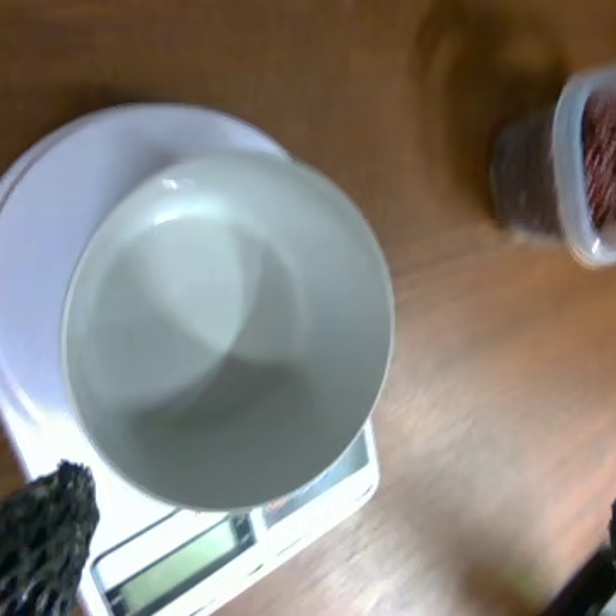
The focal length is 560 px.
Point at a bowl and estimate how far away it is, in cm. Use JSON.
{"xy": [228, 315], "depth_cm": 22.4}
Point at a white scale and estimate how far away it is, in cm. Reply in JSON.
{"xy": [178, 558], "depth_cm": 24.2}
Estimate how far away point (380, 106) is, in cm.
32.0
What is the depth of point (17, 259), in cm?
18.1
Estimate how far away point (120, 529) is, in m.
0.223
